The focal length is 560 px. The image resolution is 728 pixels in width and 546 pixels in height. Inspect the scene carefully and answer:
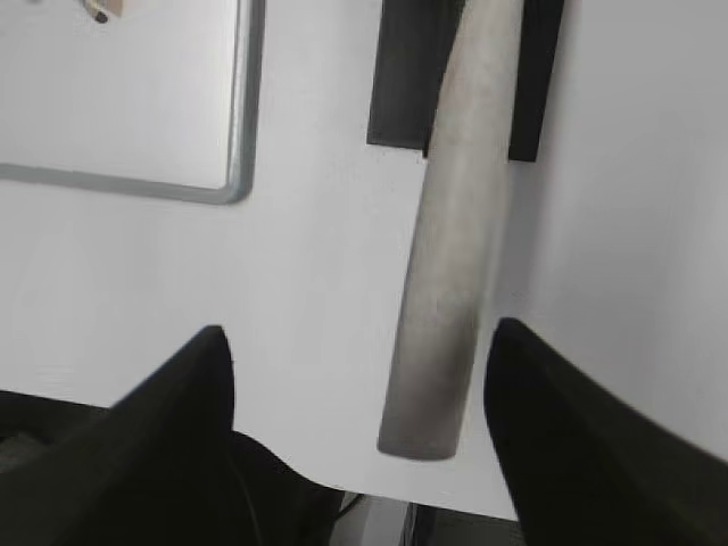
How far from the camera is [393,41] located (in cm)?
25.1

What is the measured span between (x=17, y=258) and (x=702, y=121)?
33.8 cm

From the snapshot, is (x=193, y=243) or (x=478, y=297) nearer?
(x=478, y=297)

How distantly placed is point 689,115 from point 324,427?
22.8cm

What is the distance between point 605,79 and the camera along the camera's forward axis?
0.246 m

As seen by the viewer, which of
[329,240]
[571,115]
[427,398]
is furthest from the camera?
[329,240]

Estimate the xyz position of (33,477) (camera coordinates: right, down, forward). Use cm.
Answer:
(-4.1, 2.7, 6.8)

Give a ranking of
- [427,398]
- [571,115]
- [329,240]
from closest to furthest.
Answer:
1. [427,398]
2. [571,115]
3. [329,240]

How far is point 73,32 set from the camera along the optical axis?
10.39 inches

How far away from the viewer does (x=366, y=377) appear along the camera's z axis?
0.286 meters

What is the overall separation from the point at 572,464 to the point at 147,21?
26.0 centimetres

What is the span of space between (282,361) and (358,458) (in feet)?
0.217

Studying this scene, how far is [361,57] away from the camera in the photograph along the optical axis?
0.842ft

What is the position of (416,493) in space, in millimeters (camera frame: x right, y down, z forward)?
(27, 127, 296)

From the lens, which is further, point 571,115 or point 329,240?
point 329,240

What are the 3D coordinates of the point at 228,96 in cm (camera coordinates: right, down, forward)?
(-6.4, -7.3, 26.1)

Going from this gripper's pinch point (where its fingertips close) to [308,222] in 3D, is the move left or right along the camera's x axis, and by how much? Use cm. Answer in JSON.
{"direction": "left", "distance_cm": 2.7}

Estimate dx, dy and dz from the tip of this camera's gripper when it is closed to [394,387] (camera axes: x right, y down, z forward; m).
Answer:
(0.008, 0.006, 0.010)

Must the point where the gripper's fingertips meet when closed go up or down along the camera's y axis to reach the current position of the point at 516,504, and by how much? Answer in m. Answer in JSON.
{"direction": "down", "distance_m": 0.022}

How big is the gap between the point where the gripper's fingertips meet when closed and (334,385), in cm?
17.4

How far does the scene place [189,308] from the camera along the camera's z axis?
0.290 m

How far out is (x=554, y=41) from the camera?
243mm

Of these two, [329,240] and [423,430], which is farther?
[329,240]

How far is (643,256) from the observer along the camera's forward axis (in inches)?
10.18

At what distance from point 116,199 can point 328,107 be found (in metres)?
0.117

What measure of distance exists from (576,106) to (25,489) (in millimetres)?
245

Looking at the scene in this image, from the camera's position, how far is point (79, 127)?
27.3 cm
